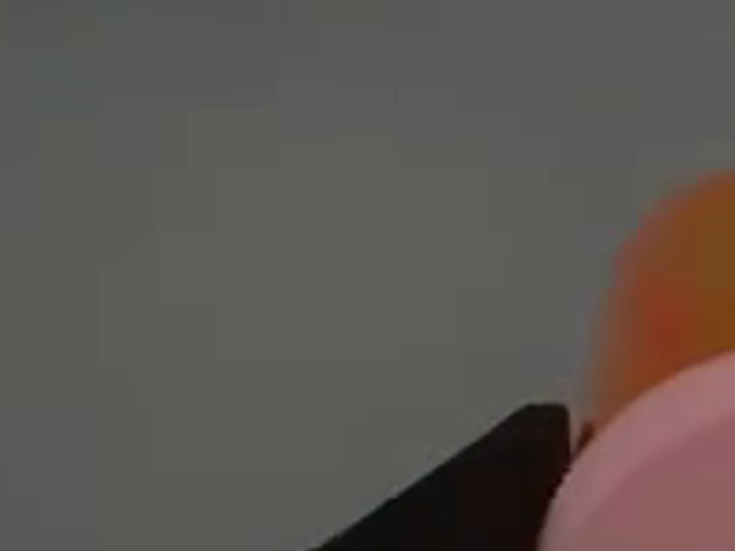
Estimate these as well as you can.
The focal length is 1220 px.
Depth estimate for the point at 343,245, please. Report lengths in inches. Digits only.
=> 12.0
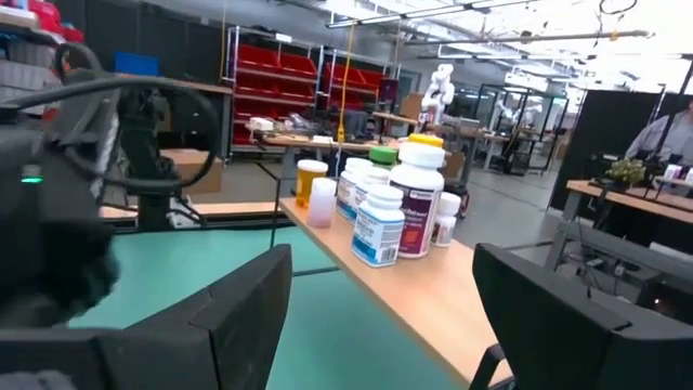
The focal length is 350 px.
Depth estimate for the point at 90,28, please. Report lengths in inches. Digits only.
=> 127.3
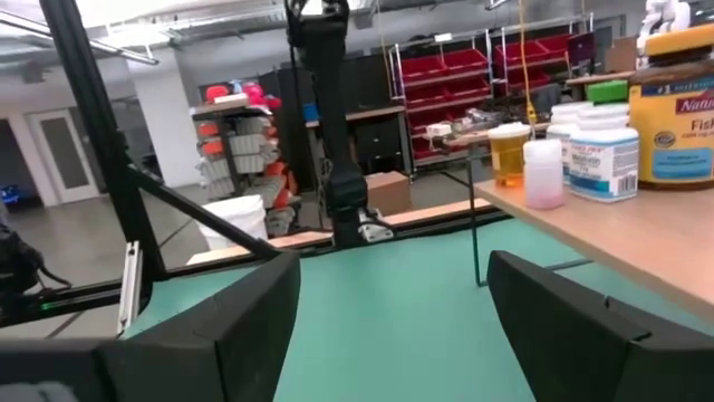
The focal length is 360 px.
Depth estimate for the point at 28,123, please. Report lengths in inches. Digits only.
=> 168.1
